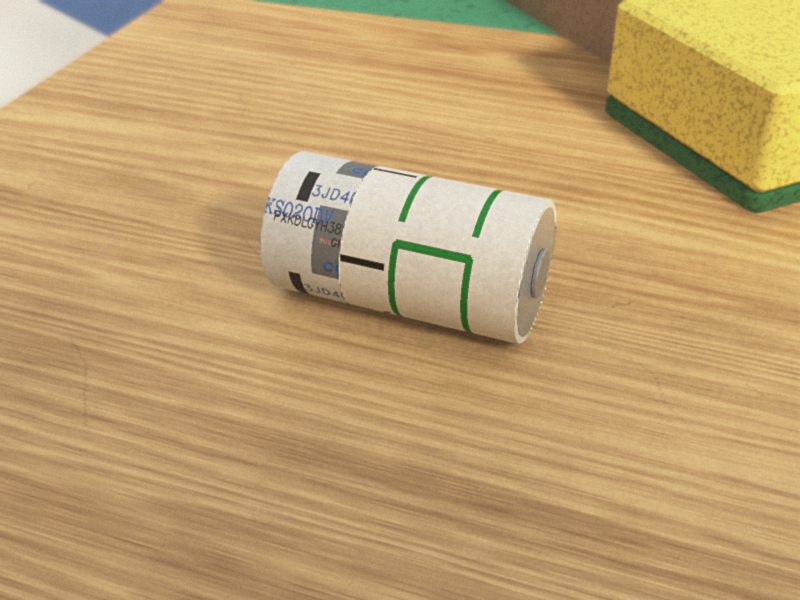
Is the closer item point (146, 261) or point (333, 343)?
point (333, 343)

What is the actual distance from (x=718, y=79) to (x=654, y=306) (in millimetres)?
74

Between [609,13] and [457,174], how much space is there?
0.328 feet

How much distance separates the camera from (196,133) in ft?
1.112

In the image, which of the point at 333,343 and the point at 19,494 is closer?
the point at 19,494

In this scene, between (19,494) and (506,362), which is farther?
(506,362)

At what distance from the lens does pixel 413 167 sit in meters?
0.322

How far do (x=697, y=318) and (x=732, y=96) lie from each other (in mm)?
70

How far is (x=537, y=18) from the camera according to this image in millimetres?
416

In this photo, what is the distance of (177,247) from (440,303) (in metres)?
0.081

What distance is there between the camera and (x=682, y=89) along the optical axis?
0.314 meters

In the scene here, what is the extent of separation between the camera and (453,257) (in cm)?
23.7

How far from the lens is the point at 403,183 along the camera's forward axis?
0.812ft

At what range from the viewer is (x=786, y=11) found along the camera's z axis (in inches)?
12.74

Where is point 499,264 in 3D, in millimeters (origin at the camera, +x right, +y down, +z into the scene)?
(21, -7, 234)

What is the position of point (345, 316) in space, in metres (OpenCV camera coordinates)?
(-0.013, 0.004, 0.262)

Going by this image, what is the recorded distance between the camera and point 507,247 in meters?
0.234
